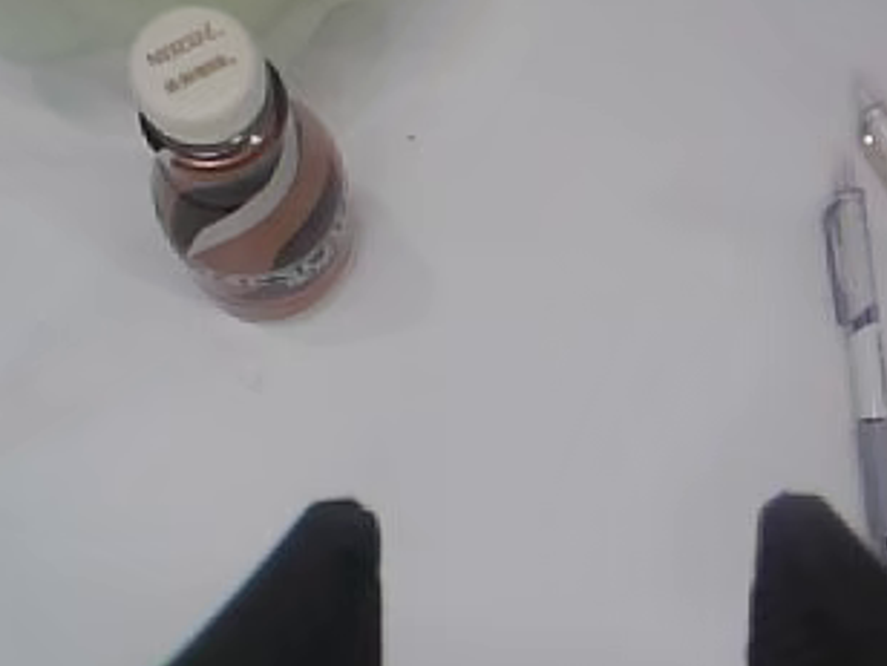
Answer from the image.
Hey, how wide's the white cap?
(A) 1.9 centimeters
(B) 3.1 centimeters
(B)
